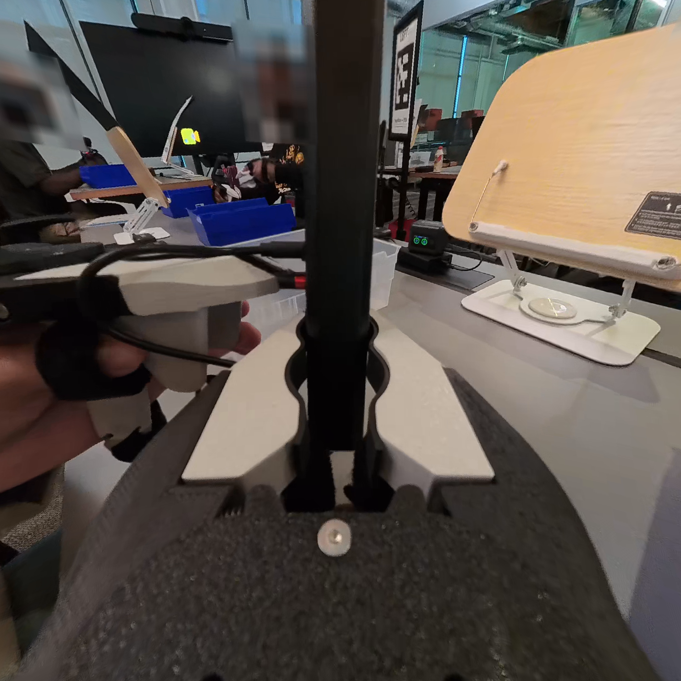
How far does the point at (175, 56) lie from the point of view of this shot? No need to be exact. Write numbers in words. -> Two hundred seventy-six centimetres
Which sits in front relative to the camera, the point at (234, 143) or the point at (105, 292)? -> The point at (105, 292)
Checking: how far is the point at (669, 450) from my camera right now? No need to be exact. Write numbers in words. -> Twenty-five centimetres
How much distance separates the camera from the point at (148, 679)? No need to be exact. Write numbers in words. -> Four centimetres
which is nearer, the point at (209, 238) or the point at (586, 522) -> The point at (586, 522)
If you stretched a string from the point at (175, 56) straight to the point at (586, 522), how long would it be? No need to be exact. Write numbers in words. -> Four hundred twenty-three centimetres
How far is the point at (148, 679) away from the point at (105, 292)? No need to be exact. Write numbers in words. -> Eleven centimetres
